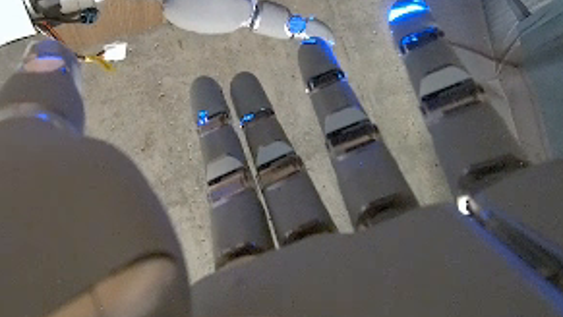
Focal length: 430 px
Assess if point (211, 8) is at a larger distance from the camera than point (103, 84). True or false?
false
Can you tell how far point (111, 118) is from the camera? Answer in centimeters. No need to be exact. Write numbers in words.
seventy-two centimetres
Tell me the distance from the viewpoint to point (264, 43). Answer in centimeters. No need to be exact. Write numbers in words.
eighty-three centimetres
